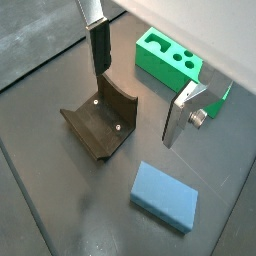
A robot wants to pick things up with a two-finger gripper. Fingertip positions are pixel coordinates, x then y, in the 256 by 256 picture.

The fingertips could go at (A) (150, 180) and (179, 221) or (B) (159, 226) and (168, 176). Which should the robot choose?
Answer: B

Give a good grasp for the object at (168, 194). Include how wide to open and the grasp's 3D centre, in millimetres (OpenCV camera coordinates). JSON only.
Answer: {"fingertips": [[154, 230], [169, 172]], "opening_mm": 83, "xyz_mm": [66, 93, 272]}

